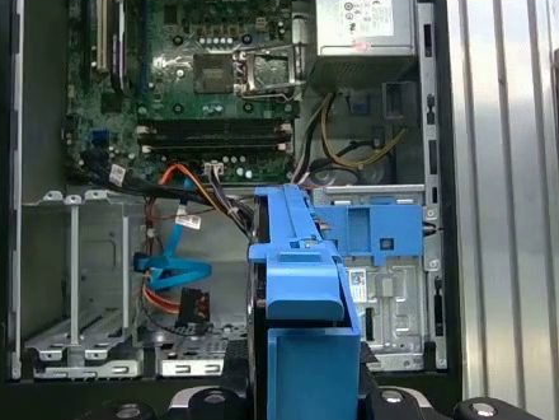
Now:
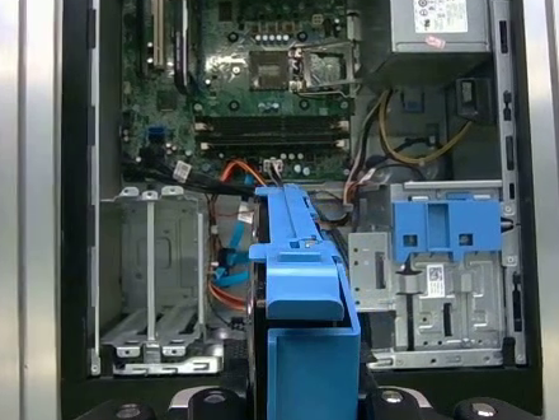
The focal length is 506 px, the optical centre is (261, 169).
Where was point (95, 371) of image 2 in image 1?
[16, 374]
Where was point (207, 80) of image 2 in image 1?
[151, 84]
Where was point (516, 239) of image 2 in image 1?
[438, 244]
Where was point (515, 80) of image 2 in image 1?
[438, 84]
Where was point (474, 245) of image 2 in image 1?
[396, 249]
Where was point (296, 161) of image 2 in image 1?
[239, 164]
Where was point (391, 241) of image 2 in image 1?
hidden
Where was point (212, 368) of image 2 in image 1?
[132, 372]
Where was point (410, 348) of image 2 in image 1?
hidden
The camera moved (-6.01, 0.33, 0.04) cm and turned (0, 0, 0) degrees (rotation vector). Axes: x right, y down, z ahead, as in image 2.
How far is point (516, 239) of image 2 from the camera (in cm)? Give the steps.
In image 1: (438, 244)
Lens distortion: small
Corrected for the turn = (438, 244) rotated by (0, 0, 0) degrees = (438, 244)
Shift in x = 438 − 516 = -78 px
Pixels from centre = 438 − 261 = 177 px
Depth = (focal length × move right − pixels from centre × move ahead) / shift = (506 × (-6.01) − 177 × 0.04) / (-78) = (-3041.06 − 7.08) / (-78) = -3048.14 / (-78) = 39.1 cm
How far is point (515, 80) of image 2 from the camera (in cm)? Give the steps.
In image 1: (438, 84)
Lens distortion: small
Corrected for the turn = (438, 84) rotated by (0, 0, 0) degrees = (438, 84)
Shift in x = 438 − 515 = -77 px
Pixels from centre = 438 − 261 = 177 px
Depth = (focal length × move right − pixels from centre × move ahead) / shift = (506 × (-6.01) − 177 × 0.04) / (-77) = (-3041.06 − 7.08) / (-77) = -3048.14 / (-77) = 39.6 cm
